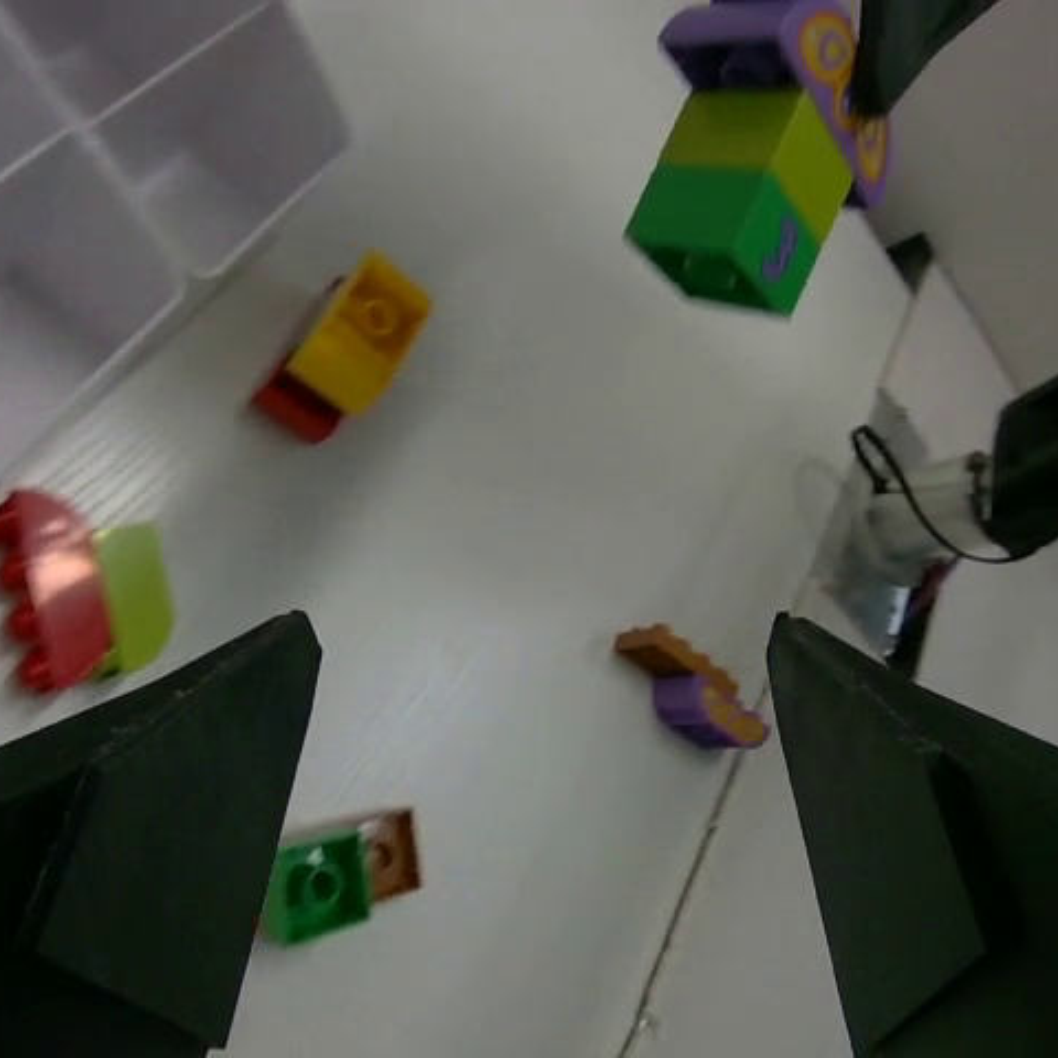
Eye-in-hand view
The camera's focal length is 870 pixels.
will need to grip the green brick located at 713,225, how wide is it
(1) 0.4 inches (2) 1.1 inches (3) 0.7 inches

2

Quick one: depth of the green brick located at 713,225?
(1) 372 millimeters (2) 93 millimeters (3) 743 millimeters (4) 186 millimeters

4

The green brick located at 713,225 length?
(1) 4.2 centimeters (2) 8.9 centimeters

1

